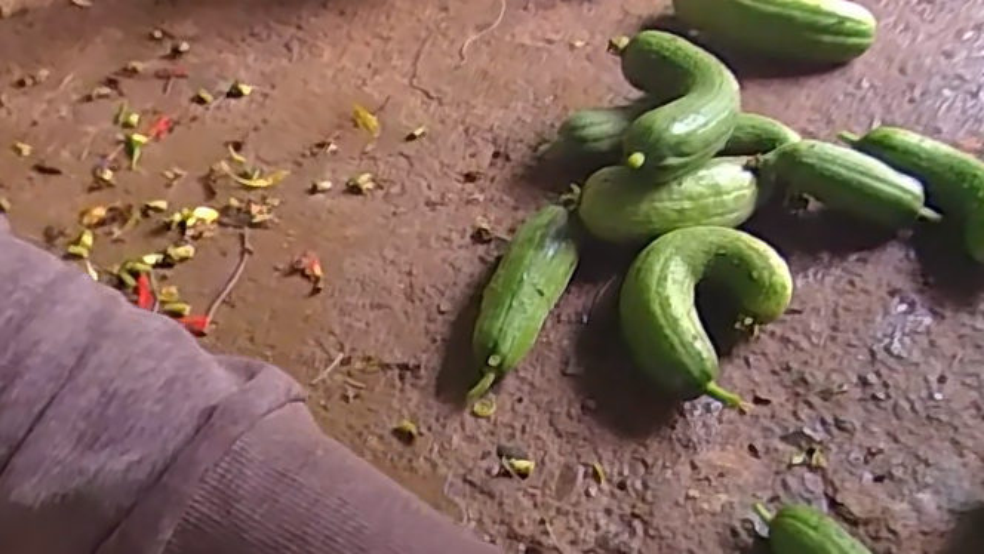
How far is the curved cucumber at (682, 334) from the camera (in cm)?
61.8
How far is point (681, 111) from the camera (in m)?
0.650
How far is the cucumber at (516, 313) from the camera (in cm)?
63.6
